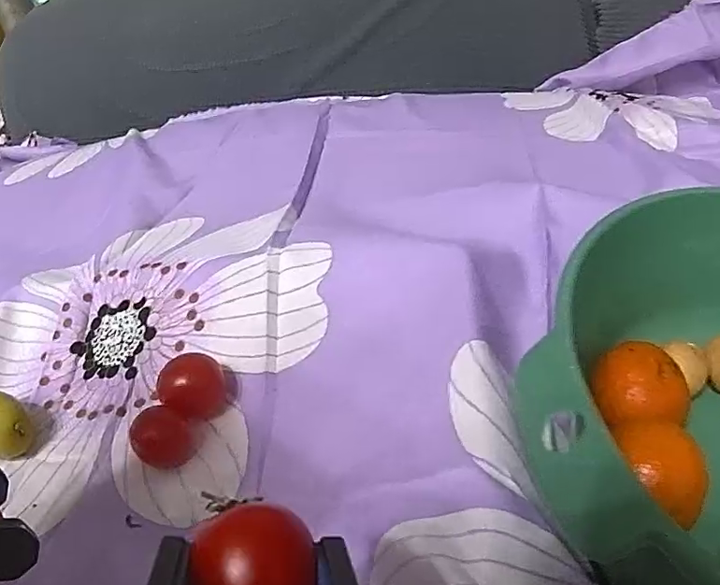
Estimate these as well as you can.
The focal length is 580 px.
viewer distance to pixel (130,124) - 0.670 metres.
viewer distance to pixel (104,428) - 0.258 metres.
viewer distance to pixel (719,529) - 0.172 metres.
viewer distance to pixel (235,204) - 0.402 metres.
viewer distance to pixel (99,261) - 0.331 metres.
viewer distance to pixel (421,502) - 0.178 metres.
